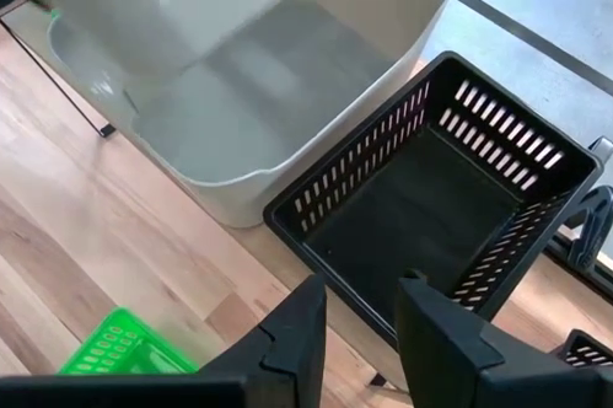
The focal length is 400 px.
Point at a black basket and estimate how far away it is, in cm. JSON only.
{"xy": [441, 194], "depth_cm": 25.7}
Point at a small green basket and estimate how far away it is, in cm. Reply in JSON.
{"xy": [124, 349], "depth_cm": 35.3}
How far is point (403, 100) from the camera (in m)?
0.23
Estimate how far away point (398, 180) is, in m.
0.26
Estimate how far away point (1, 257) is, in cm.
39.1
